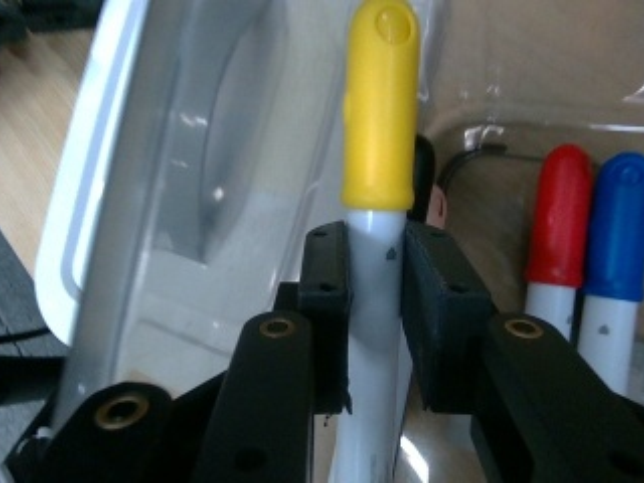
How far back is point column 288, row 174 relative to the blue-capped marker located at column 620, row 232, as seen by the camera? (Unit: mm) 54 millimeters
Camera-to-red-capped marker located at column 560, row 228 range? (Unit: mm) 140 millimeters
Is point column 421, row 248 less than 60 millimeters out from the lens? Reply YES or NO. NO
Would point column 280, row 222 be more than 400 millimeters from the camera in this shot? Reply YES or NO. NO
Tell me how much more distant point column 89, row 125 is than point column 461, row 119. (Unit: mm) 53 millimeters
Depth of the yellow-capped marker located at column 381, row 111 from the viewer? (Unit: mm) 96 millimeters
